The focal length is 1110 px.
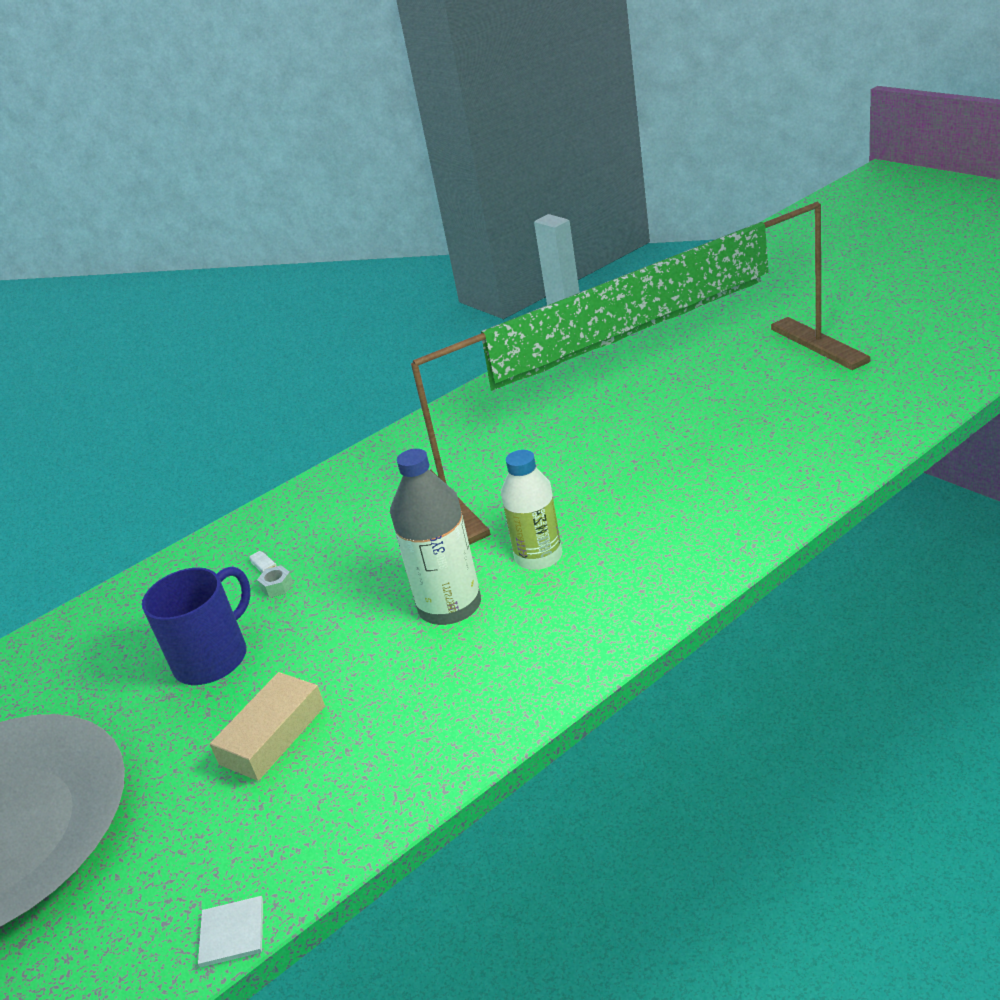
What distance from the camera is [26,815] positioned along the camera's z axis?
1028 mm

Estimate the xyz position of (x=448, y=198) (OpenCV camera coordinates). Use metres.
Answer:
(-0.143, -0.836, 3.082)

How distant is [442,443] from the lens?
1449 millimetres

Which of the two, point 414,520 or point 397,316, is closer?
point 414,520

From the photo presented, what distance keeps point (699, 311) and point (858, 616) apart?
67.4cm

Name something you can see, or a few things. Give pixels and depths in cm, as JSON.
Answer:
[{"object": "tile", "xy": [231, 931], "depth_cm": 88.5}, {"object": "USB stick", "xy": [261, 561], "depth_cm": 128.6}]

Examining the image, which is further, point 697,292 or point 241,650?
point 697,292

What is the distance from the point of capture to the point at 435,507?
1080 millimetres

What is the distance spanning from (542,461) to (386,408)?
1538mm

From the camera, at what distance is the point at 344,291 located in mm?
3529

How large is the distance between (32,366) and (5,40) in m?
1.077

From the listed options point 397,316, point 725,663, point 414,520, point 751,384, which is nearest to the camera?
point 414,520

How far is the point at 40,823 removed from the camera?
3.335ft

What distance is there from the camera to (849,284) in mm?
1618

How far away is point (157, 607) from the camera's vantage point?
1.148 metres

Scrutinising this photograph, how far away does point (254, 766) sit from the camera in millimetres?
1010

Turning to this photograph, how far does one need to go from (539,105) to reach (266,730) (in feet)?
7.693

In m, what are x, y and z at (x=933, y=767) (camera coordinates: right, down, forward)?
(0.651, 0.402, 1.670)
